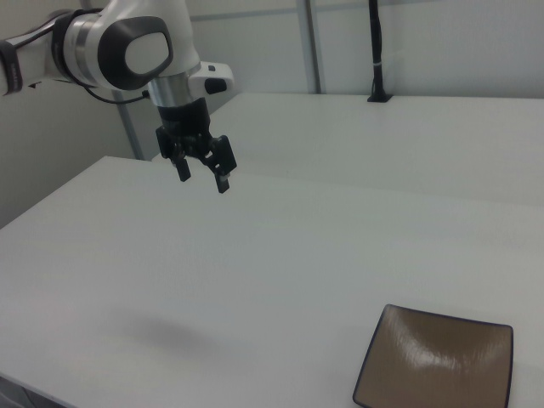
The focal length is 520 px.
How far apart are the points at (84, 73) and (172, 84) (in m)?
0.125
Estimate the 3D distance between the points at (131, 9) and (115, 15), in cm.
2.3
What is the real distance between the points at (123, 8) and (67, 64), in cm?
10.7
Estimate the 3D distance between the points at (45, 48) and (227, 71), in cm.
25.3
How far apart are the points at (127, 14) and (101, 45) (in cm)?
5.7
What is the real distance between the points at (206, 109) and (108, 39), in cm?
20.7
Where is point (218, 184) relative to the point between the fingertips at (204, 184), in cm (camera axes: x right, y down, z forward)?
2.8, 0.3, -4.3
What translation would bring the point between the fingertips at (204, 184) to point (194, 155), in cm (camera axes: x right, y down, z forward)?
-1.0, -4.5, -4.9
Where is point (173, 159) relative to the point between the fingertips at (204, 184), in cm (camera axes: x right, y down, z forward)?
-5.2, -4.2, -1.0
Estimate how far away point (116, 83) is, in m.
0.667
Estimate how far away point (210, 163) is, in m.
0.836
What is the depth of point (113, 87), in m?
0.675
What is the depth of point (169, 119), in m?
0.794
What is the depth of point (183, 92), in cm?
76.0
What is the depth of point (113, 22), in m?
0.648
